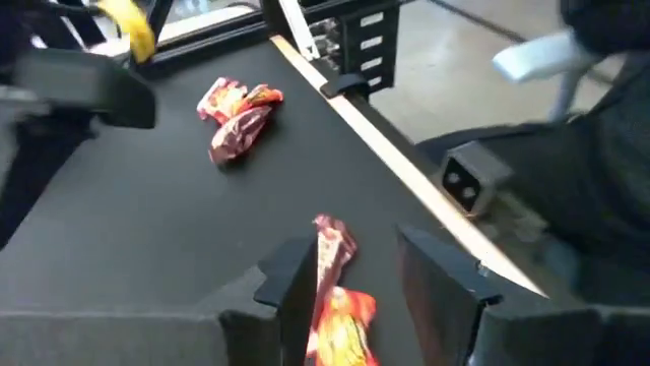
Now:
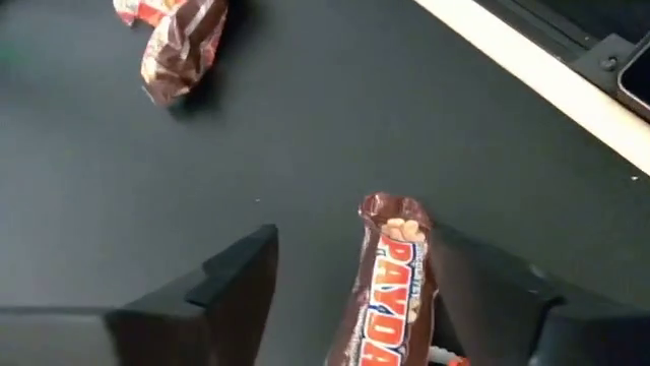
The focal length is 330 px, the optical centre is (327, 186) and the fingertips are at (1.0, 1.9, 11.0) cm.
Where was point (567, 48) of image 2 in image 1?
[428, 169]
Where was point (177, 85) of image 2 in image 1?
[229, 153]
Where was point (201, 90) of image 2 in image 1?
[240, 159]
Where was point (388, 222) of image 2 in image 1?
[326, 229]
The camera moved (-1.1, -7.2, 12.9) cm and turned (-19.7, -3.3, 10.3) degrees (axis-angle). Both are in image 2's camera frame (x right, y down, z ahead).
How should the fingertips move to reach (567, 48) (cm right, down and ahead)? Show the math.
In image 1: (428, 169)
Lens distortion: small
Corrected for the turn = (428, 169) rotated by (19.7, 3.3, -10.3) degrees = (444, 25)
Disparity in x = 444 - 567 = -123 px
Pixels from centre = 444 - 327 = 117 px
Depth = (focal length · move right - pixels from centre · move ahead) / disparity = (330 · (-1.1) - 117 · 12.9) / (-123) = (-363 - 1509.3) / (-123) = -1872.3 / (-123) = 15.2 cm
Right of the camera ≈ 11.2 cm
Down from the camera ≈ -6.5 cm
From the fingertips = (right, down, depth) - fingertips = (11.2, -6.5, 15.2) - (1.0, 1.9, 11.0) = (10.2, -8.4, 4.2) cm
Between the fingers? no
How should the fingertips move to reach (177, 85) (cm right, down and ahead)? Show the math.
In image 1: (229, 153)
Lens distortion: small
Corrected for the turn = (229, 153) rotated by (19.7, 3.3, -10.3) degrees = (226, 50)
Disparity in x = 226 - 177 = 49 px
Pixels from centre = 226 - 327 = -101 px
Depth = (focal length · move right - pixels from centre · move ahead) / disparity = (330 · (-1.1) - (-101) · 12.9) / 49 = (-363 - (-1302.9)) / 49 = 939.9 / 49 = 19.2 cm
Right of the camera = (x - centre x) · depth / focal length = (177 - 327) · 19.2 / 330 = -8.7 cm
Down from the camera = (y - centre y) · depth / focal length = (85 - 186) · 19.2 / 330 = -5.9 cm
From the fingertips = (right, down, depth) - fingertips = (-8.7, -5.9, 19.2) - (1.0, 1.9, 11.0) = (-9.7, -7.8, 8.2) cm
Between the fingers? no
